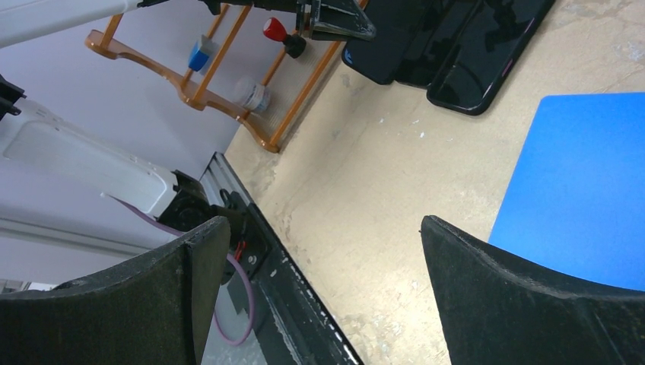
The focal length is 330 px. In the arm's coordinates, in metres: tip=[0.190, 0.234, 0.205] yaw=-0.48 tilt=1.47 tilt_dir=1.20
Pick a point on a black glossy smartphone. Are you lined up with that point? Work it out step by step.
Black glossy smartphone: at (498, 32)
Going straight down, the gripper lands at: (497, 290)
Error right in the image ≈ 0.071 m
Error up in the image ≈ 0.242 m
Image right, in the arm's axes = (cos(yaw), sin(yaw)) = (cos(-0.48), sin(-0.48)) = (0.887, -0.462)
Image up, in the arm's axes = (-sin(yaw), cos(yaw)) = (0.462, 0.887)
Move = error right × image right + error up × image up = 0.071 × (0.887, -0.462) + 0.242 × (0.462, 0.887) = (0.175, 0.182) m
Target = tip + move = (0.190, 0.234) + (0.175, 0.182) = (0.365, 0.416) m
Distance to move = √(0.175² + 0.182²) = 0.252 m
Lined up (within 0.02 m)? 0.252 ≥ 0.02, so no
